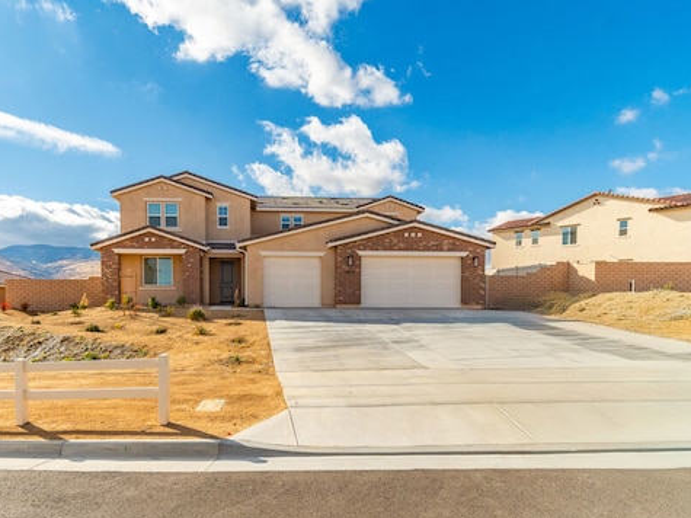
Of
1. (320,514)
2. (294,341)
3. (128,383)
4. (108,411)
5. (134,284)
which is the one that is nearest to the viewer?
(320,514)

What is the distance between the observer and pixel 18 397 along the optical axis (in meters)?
5.50

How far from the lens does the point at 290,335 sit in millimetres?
13172

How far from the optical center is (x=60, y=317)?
16690 mm

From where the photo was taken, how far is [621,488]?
4783 mm

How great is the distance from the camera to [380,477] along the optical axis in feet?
15.3

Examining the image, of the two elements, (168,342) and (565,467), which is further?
(168,342)

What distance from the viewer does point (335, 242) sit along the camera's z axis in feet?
66.9

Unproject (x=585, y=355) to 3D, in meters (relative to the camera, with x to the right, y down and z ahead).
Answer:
(6.05, 2.48, 11.09)

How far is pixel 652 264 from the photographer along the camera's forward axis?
2307cm

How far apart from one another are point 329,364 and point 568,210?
29.8 m

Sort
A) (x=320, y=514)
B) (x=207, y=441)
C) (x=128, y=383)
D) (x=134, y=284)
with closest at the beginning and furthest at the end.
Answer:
(x=320, y=514) < (x=207, y=441) < (x=128, y=383) < (x=134, y=284)

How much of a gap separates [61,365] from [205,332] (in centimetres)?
795

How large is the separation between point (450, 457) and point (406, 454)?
1.78 ft

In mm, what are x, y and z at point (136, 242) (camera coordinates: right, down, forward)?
(-11125, -862, 19842)

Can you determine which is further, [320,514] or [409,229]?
[409,229]

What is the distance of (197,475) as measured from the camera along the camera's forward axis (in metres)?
4.49

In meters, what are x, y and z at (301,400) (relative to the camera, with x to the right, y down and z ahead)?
(-0.80, 2.47, 6.91)

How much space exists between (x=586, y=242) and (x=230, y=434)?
32.9 meters

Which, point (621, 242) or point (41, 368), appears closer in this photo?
point (41, 368)

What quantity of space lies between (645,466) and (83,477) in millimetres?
6707

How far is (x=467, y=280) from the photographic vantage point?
71.3 feet

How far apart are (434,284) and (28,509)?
19.4 metres
